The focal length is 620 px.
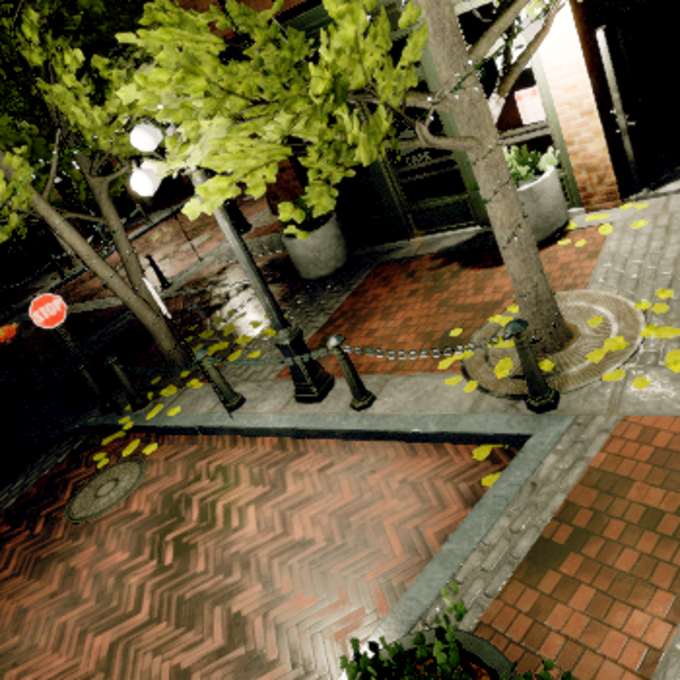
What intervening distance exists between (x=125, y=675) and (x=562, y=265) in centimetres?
607

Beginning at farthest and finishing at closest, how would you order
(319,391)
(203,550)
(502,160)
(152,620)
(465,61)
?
(319,391)
(203,550)
(152,620)
(502,160)
(465,61)

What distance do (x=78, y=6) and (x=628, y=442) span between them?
8.01 m

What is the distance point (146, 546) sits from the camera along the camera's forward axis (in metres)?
6.50

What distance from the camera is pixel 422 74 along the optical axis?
8.44m

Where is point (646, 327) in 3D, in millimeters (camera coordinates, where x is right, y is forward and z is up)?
(2877, 5656, 133)

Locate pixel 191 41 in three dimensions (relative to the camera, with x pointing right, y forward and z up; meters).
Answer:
(-1.06, 4.41, 2.17)

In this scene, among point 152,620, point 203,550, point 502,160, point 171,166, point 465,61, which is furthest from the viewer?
point 203,550

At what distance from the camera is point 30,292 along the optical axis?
21832mm

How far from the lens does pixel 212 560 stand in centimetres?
587

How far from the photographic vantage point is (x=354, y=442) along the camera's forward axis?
644 centimetres

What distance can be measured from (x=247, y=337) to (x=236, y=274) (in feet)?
12.2

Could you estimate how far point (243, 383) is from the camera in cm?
839

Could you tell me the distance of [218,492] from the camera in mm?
6755

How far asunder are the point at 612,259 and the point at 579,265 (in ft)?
1.29

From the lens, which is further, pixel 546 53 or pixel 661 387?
pixel 546 53

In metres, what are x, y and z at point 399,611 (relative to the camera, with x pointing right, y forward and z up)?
(0.41, 4.31, -1.80)

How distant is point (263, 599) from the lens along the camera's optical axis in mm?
5187

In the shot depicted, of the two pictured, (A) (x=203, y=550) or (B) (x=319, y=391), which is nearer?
(A) (x=203, y=550)

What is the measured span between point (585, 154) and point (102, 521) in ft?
24.3

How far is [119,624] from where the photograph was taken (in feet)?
18.7

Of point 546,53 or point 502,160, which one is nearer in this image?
point 502,160

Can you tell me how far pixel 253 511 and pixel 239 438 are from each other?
1.46m
